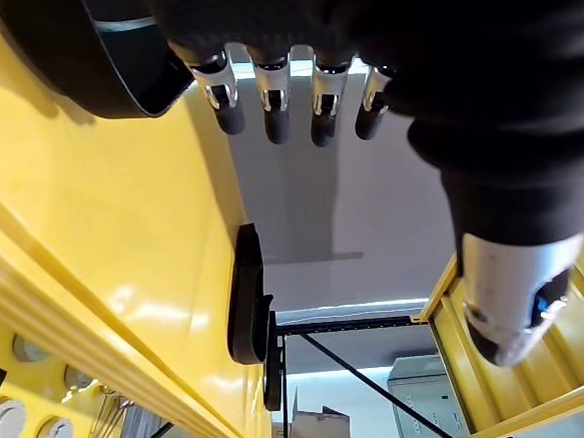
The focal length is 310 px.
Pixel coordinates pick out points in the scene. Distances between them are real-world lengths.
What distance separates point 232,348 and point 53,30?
444 millimetres

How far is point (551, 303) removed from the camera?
69 mm

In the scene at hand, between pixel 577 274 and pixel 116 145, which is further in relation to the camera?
pixel 577 274

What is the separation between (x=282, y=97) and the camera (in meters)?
0.158

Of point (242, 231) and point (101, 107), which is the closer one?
point (101, 107)

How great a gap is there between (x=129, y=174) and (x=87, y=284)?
0.091 metres

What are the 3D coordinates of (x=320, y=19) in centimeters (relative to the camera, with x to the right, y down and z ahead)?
(0.6, -4.0, 6.4)

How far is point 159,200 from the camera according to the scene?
0.284 meters

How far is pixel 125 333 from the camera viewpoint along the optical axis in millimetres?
216

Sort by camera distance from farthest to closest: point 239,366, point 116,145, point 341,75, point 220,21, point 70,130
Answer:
point 239,366
point 116,145
point 70,130
point 341,75
point 220,21

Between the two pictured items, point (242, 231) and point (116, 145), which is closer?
point (116, 145)

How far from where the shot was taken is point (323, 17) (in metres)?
0.063

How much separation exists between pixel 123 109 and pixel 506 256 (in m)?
0.200

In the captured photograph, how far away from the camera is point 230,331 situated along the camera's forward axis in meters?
0.490

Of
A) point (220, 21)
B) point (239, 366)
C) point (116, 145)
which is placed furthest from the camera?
point (239, 366)

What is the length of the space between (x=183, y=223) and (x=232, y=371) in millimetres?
294

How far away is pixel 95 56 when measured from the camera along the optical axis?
15.8cm

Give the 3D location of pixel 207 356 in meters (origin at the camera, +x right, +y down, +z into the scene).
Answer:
(-0.104, 0.171, 0.384)

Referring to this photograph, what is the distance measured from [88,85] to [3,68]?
35 mm

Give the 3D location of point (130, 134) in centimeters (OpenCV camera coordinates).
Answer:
(-12.3, -6.4, 24.5)

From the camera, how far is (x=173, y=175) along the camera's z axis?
319 millimetres

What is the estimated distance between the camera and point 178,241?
32.2 centimetres

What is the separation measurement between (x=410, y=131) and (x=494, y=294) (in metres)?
0.044
